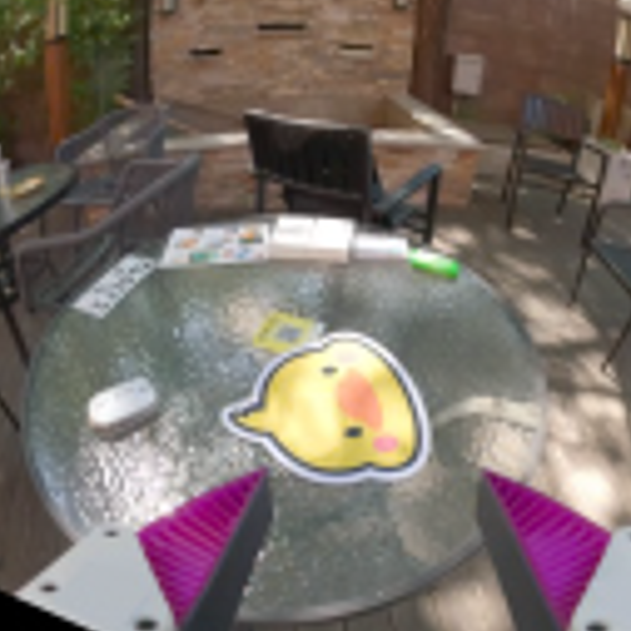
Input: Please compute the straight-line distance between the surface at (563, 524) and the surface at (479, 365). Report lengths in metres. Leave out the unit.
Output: 0.513
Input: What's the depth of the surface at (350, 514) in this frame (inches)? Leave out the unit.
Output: 16.3
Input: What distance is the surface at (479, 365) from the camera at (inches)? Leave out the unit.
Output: 23.0
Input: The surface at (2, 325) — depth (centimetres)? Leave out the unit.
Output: 182.9
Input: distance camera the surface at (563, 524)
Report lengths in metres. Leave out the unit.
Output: 0.098
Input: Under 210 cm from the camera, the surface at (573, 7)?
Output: No.
